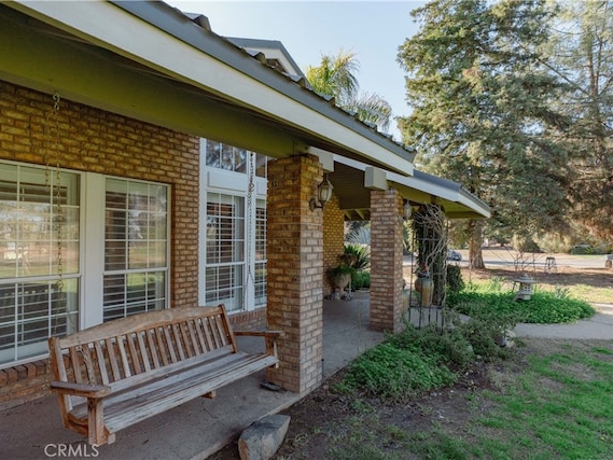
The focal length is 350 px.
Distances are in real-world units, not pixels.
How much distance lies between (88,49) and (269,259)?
2.59 metres

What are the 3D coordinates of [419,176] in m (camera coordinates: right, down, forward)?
(2.03, -0.96, 6.31)

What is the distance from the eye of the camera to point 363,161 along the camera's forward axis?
4.00 meters

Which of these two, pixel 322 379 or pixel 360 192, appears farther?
pixel 360 192

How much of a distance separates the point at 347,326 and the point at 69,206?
190 inches

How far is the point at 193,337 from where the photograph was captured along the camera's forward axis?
353 centimetres

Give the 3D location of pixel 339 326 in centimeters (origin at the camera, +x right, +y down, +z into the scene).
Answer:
(63, 182, 663)

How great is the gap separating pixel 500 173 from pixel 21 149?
16.2 meters

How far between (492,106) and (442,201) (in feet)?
30.1

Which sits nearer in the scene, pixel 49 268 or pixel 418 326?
pixel 49 268

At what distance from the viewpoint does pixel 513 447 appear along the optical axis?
3.07m

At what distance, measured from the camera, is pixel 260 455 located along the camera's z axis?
276cm

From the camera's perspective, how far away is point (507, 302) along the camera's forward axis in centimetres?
909

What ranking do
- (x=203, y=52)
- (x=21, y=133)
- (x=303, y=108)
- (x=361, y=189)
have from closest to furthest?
(x=203, y=52) → (x=303, y=108) → (x=21, y=133) → (x=361, y=189)

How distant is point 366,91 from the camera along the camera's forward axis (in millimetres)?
16021

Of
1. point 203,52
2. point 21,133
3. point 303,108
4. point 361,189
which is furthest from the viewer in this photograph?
point 361,189

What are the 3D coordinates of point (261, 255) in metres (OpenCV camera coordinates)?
(-0.86, 0.49, 6.70)

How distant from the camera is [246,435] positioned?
280 centimetres

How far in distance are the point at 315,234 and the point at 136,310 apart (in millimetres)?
2632

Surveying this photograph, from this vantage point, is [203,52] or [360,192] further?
[360,192]

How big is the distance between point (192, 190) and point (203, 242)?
2.69 ft

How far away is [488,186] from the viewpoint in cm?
1541

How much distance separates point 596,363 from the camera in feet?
17.3
